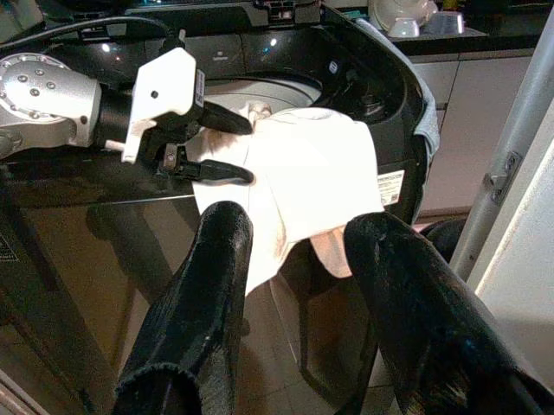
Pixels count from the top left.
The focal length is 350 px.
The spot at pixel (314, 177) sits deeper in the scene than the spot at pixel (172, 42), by 0.084 meters.
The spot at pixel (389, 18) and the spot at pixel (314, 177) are 0.866 meters apart.
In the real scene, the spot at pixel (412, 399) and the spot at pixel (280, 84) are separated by 0.691 meters, point to point.
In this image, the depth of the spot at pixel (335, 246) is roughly 0.381 meters.
